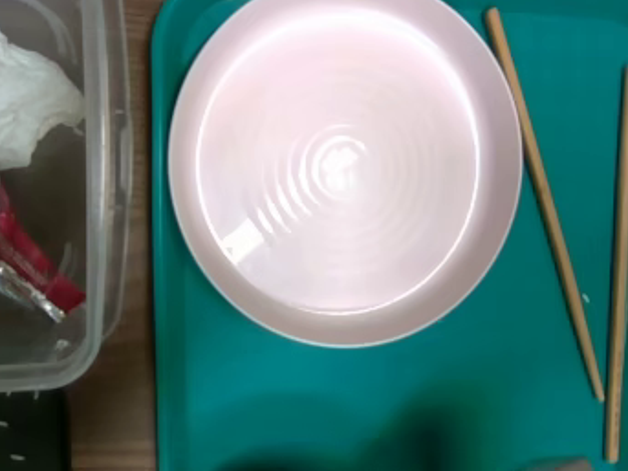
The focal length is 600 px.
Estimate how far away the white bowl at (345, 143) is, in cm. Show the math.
Real size ≈ 18.5 cm
Edge pixels: (169, 159), (520, 159)
Apparent size = 520 - 169 = 351 px
Distance from the camera = focal length · real size / apparent size = 600 · 18.5 / 351 = 31.6 cm
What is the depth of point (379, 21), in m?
0.303
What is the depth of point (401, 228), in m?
0.326
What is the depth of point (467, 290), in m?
0.321
